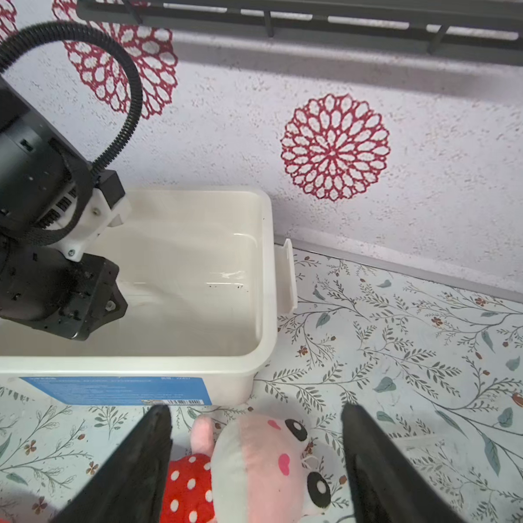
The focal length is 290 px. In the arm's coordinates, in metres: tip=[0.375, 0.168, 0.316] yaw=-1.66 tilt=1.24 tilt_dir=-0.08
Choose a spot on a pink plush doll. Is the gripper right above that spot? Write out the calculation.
Pink plush doll: at (244, 480)
Going straight down, the gripper lands at: (261, 507)
Gap right in the picture ≈ -0.016 m
Gap up in the picture ≈ 0.019 m
Picture right, in the arm's axes = (cos(yaw), sin(yaw)) = (cos(-1.66), sin(-1.66)) = (-0.089, -0.996)
Picture up, in the arm's axes = (-sin(yaw), cos(yaw)) = (0.996, -0.089)
Move = gap right · picture right + gap up · picture up = -0.016 · (-0.089, -0.996) + 0.019 · (0.996, -0.089) = (0.020, 0.014) m
Goal = tip + move = (0.375, 0.168) + (0.020, 0.014) = (0.395, 0.182) m
Distance to move = √(0.020² + 0.014²) = 0.024 m
Lined up (within 0.02 m)? 0.024 ≥ 0.02, so no
